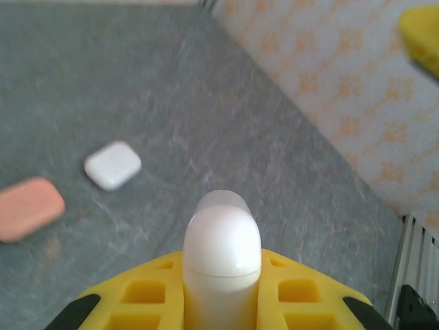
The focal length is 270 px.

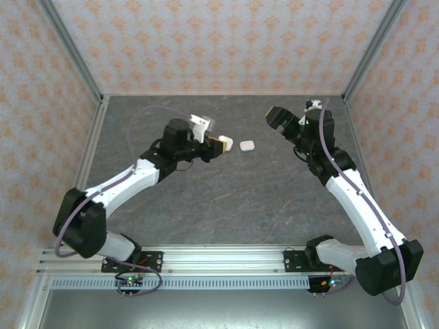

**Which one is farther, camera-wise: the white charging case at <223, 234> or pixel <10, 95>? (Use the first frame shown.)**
pixel <10, 95>

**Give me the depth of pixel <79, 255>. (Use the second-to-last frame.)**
25.6 centimetres

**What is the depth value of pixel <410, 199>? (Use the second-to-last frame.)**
61.3 centimetres

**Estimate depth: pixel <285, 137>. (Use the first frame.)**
53.8 centimetres

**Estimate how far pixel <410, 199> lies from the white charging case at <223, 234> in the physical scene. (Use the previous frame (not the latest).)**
70.6 centimetres

